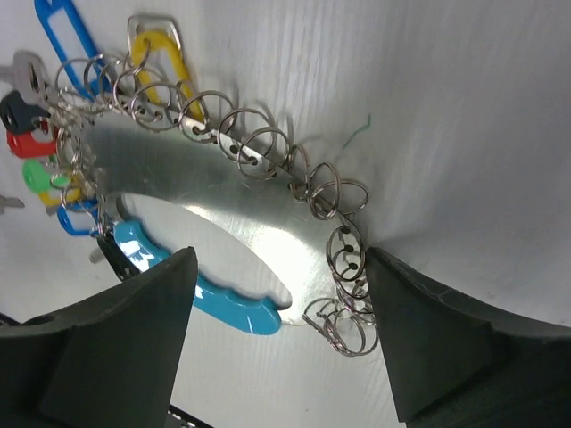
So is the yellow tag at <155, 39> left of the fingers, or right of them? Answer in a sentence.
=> With the gripper as reference, the yellow tag at <155, 39> sits to the left.
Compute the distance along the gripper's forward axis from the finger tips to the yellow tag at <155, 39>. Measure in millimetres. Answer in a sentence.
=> The axial distance from the jaws to the yellow tag at <155, 39> is 62 mm.
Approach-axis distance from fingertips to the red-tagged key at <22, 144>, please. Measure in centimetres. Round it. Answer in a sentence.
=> To be level with the red-tagged key at <22, 144>, the gripper must still advance 8 cm.
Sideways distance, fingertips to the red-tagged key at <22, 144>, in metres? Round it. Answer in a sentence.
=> Seen from the wrist camera, the red-tagged key at <22, 144> is offset from the fingertips by 0.15 m left.
